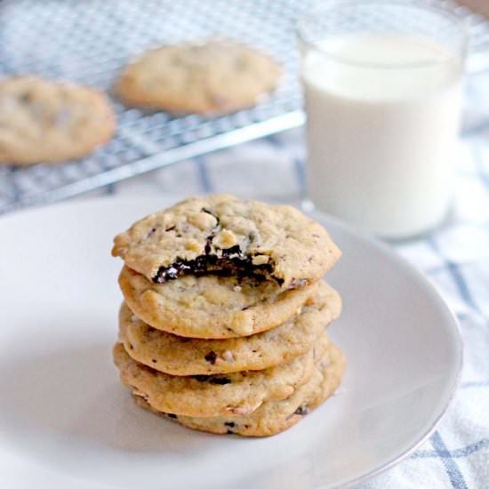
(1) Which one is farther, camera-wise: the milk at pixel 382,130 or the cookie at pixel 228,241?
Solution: The milk
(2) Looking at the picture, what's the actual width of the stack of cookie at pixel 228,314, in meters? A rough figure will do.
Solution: 0.08 m
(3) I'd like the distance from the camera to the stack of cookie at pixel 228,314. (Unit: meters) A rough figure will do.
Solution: 0.45 m
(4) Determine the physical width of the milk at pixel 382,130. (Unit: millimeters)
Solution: 68 mm
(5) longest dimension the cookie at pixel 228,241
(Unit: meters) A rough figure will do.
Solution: 0.08 m
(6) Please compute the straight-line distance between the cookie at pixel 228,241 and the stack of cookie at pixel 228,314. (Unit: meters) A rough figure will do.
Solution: 0.03 m
